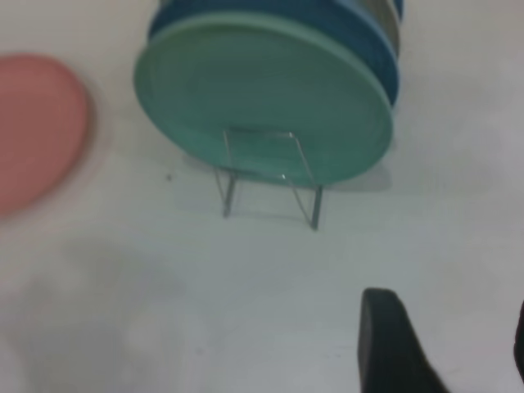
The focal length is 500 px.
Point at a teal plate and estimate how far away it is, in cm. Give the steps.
Position in the image: (264, 74)
Opposite edges: (137, 66), (391, 124)
Size in pixels = √((391 - 137)² + (124 - 66)²) = 261 px
Actual size ≈ 18.5 cm
Distance from the camera = focal length · actual size / size in pixels = 500 · 18.5 / 261 = 35.4 cm
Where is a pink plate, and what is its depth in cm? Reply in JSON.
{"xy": [42, 97], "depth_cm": 54.3}
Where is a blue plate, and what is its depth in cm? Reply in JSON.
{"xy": [345, 22], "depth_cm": 32.3}
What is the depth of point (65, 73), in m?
0.546
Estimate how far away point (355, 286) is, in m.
0.422
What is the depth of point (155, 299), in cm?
44.3
